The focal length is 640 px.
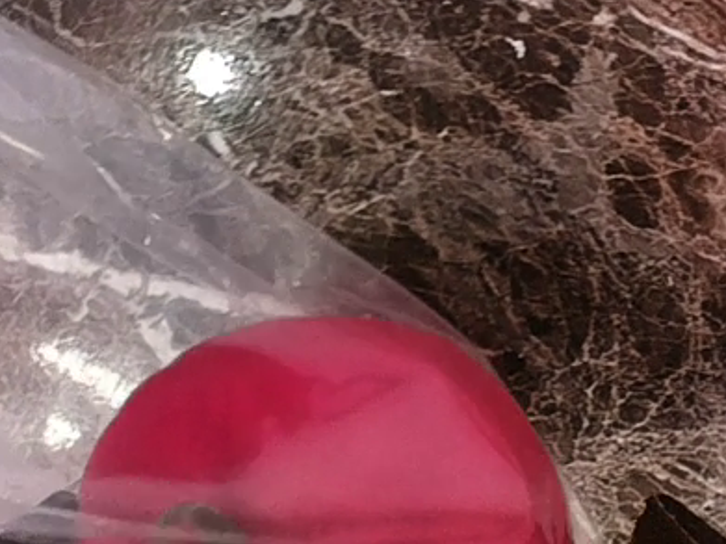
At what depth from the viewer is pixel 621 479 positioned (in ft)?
0.510

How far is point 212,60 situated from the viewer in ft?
0.525

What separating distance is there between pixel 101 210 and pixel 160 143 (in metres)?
0.025

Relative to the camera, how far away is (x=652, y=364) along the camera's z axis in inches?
6.02

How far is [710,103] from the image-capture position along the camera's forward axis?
14.7cm

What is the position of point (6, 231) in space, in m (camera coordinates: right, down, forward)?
(-0.106, -0.010, 0.169)

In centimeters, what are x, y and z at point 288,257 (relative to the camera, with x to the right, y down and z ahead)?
(-1.9, -0.4, 16.1)

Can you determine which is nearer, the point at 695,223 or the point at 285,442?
the point at 285,442

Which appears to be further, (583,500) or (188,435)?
(583,500)

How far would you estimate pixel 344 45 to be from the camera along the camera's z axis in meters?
0.156

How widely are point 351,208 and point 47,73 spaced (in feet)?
0.328

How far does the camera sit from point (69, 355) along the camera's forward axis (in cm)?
16.9

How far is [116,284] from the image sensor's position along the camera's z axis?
6.55 inches

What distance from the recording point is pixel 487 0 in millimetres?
152

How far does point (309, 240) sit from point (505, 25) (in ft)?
0.246

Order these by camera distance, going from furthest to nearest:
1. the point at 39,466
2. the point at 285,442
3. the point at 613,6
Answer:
1. the point at 39,466
2. the point at 613,6
3. the point at 285,442

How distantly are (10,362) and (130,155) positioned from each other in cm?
7.5

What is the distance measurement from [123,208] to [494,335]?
0.341 feet

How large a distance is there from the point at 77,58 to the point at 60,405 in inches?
3.99

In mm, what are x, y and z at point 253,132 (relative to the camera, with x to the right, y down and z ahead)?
(-28, -36, 160)

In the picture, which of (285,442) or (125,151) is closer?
(285,442)

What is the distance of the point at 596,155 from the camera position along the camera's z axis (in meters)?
0.151

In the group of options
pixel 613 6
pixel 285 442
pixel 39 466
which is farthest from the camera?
pixel 39 466
